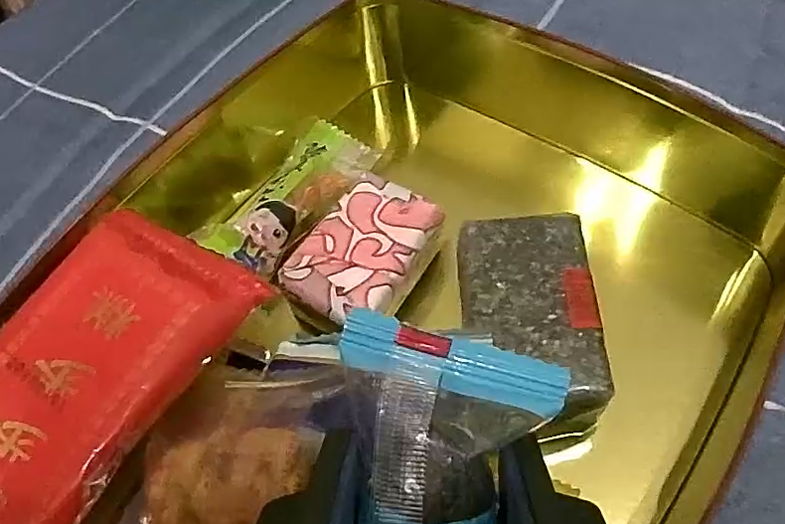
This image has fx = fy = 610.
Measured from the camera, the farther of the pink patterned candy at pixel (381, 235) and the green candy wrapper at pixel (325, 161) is the green candy wrapper.
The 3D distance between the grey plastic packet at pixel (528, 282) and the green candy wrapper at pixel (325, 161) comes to 9.3cm.
